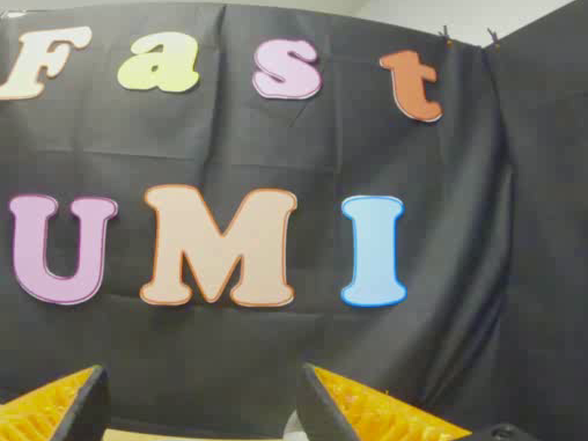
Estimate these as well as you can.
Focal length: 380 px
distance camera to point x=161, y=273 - 33in
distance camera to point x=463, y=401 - 35in
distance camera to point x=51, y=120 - 35in
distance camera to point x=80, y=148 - 35in
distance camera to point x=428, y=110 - 43in
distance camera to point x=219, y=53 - 40in
